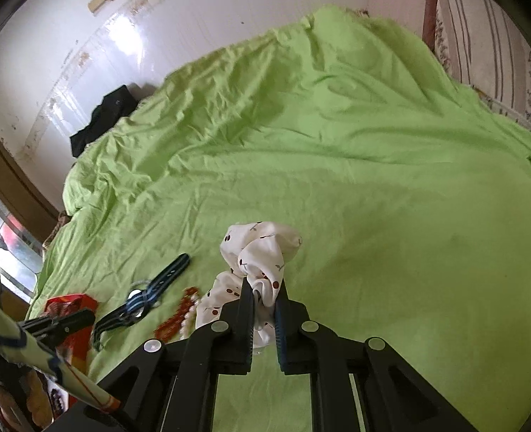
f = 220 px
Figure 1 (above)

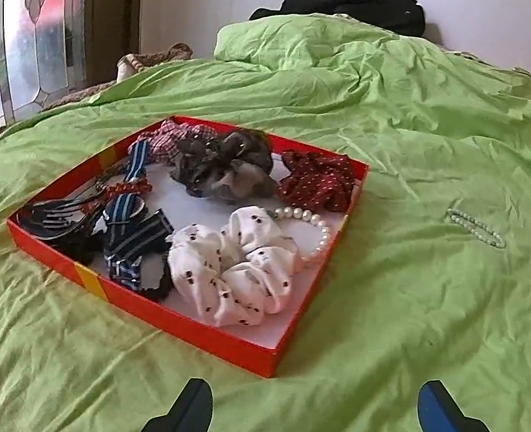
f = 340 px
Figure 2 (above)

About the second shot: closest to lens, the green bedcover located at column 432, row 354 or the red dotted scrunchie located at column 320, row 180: green bedcover
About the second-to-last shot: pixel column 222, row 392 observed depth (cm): 13
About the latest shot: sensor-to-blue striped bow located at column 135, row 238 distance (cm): 24
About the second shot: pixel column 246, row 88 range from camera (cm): 58
